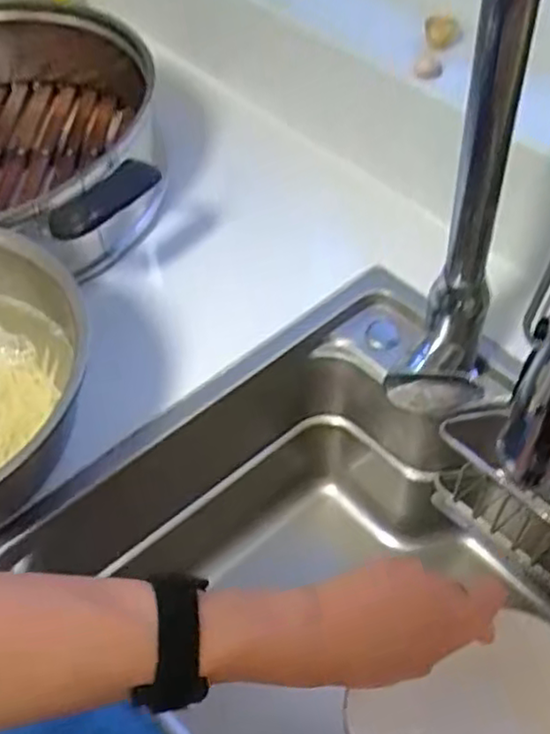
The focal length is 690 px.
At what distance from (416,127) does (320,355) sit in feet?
0.706

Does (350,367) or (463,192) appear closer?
(463,192)

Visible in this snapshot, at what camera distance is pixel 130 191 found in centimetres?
61.7

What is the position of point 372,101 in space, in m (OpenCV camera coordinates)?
(0.085, -0.218, 0.683)

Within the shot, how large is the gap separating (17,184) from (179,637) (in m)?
0.603

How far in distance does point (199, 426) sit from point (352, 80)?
1.066 feet

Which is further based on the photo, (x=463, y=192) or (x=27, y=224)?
(x=27, y=224)

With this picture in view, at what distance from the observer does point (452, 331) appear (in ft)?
1.769

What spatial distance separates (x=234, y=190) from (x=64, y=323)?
0.242 meters

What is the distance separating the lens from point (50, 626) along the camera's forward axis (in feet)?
0.877

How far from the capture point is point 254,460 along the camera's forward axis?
0.674 m

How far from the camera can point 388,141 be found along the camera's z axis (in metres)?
0.696

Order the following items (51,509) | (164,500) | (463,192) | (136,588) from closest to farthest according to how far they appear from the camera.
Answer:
(136,588), (463,192), (51,509), (164,500)

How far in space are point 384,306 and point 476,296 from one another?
0.147 metres

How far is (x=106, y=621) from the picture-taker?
282 mm

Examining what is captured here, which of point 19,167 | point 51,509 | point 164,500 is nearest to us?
point 51,509

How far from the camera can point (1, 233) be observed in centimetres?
59.6

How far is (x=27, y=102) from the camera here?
0.883 metres

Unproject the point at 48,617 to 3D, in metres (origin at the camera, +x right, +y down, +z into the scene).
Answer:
(-0.094, 0.103, 0.268)

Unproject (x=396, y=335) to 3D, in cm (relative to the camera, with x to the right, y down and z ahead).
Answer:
(10.9, -2.0, 64.8)

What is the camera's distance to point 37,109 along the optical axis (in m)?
0.863

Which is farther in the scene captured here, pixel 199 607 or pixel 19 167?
pixel 19 167

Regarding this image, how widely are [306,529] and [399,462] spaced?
0.143m
